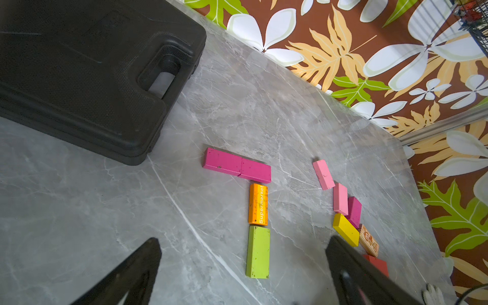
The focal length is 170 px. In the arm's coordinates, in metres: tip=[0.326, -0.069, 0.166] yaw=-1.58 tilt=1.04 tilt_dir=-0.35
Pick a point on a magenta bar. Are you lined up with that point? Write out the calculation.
Magenta bar: pixel (236, 165)
Going straight down, the gripper lands at: (183, 246)
Offset right in the picture ≈ 0.064 m
Offset up in the picture ≈ 0.109 m
Picture right, in the arm's axes = (cos(yaw), sin(yaw)) = (cos(-1.58), sin(-1.58)) = (-0.009, -1.000)
Picture up, in the arm's axes = (-sin(yaw), cos(yaw)) = (1.000, -0.009)
Move = offset right × picture right + offset up × picture up = 0.064 × (-0.009, -1.000) + 0.109 × (1.000, -0.009) = (0.108, -0.065) m
Target = tip + move = (0.326, -0.069) + (0.108, -0.065) = (0.434, -0.134) m
Length of the move = √(0.108² + (-0.065)²) = 0.126 m
Lined up (within 0.02 m)? 0.126 ≥ 0.02, so no
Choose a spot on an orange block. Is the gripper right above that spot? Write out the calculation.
Orange block: pixel (258, 204)
Going straight down, the gripper lands at: (183, 246)
Offset right in the picture ≈ 0.105 m
Offset up in the picture ≈ 0.054 m
Picture right, in the arm's axes = (cos(yaw), sin(yaw)) = (cos(-1.58), sin(-1.58)) = (-0.009, -1.000)
Picture up, in the arm's axes = (-sin(yaw), cos(yaw)) = (1.000, -0.009)
Move = offset right × picture right + offset up × picture up = 0.105 × (-0.009, -1.000) + 0.054 × (1.000, -0.009) = (0.053, -0.105) m
Target = tip + move = (0.326, -0.069) + (0.053, -0.105) = (0.379, -0.174) m
Length of the move = √(0.053² + (-0.105)²) = 0.118 m
Lined up (within 0.02 m)? 0.118 ≥ 0.02, so no
